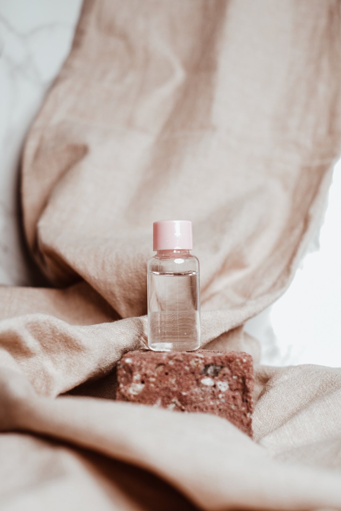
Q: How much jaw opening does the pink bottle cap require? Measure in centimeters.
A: 2.8 cm
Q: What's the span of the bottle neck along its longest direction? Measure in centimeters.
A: 2.4 cm
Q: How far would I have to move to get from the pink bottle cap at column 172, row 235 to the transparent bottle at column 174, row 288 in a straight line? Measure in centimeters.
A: 5.2 cm
